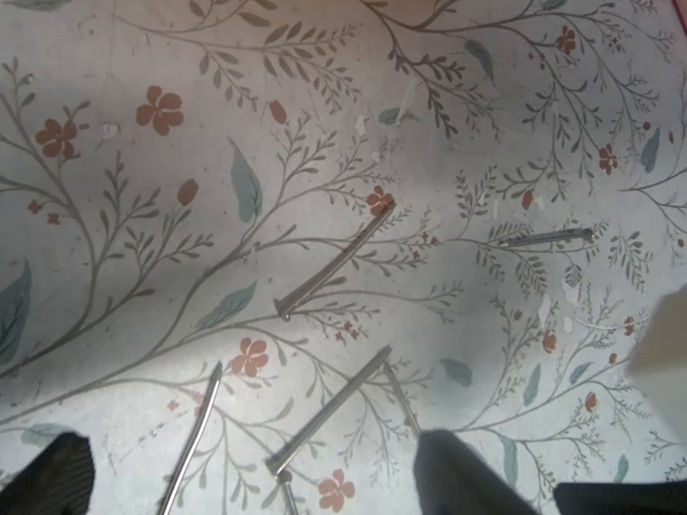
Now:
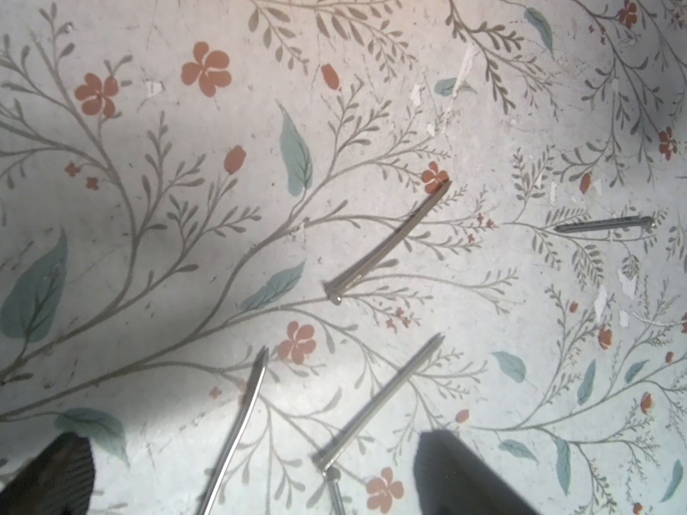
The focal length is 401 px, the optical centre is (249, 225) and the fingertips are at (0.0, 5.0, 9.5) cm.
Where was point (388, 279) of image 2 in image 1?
[336, 295]
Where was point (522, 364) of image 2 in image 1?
[468, 370]
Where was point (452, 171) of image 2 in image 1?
[396, 193]
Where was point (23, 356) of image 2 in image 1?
out of view
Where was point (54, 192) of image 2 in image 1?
[18, 228]
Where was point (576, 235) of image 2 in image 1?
[520, 248]
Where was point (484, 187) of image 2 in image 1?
[428, 207]
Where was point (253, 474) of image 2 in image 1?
[209, 479]
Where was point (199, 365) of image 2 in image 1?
[157, 381]
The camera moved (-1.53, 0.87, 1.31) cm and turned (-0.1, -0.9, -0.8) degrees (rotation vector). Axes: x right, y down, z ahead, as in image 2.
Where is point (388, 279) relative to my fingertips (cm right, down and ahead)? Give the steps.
Match in image 1: (336, 295)
Lens distortion: small
With the camera's turn undone = (336, 295) rotated by (0.1, 0.9, 0.8) degrees = (342, 296)
Disparity in x = 342 − 388 = -46 px
Pixels from centre = 342 − 249 = 93 px
Depth = (focal length × move right − pixels from centre × move ahead) / disparity = (401 × (-1.53) − 93 × 1.31) / (-46) = (-613.53 − 121.83) / (-46) = -735.36 / (-46) = 16.0 cm
Right of the camera ≈ 5.6 cm
Down from the camera ≈ 2.0 cm
From the fingertips = (right, down, depth) − fingertips = (5.6, 2.0, 16.0) − (0.0, 5.0, 9.5) = (5.6, -3.0, 6.5) cm
Would the fingertips close on that exact spot? no
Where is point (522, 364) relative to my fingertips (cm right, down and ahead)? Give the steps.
Match in image 1: (468, 370)
Lens distortion: small
With the camera's turn undone = (468, 370) rotated by (0.1, 0.9, 0.8) degrees = (474, 374)
Disparity in x = 474 − 522 = -48 px
Pixels from centre = 474 − 249 = 225 px
Depth = (focal length × move right − pixels from centre × move ahead) / disparity = (401 × (-1.53) − 225 × 1.31) / (-48) = (-613.53 − 294.75) / (-48) = -908.28 / (-48) = 18.9 cm
Right of the camera ≈ 12.9 cm
Down from the camera ≈ 6.1 cm
From the fingertips = (right, down, depth) − fingertips = (12.9, 6.1, 18.9) − (0.0, 5.0, 9.5) = (12.9, 1.1, 9.4) cm
Would the fingertips close on that exact spot? no
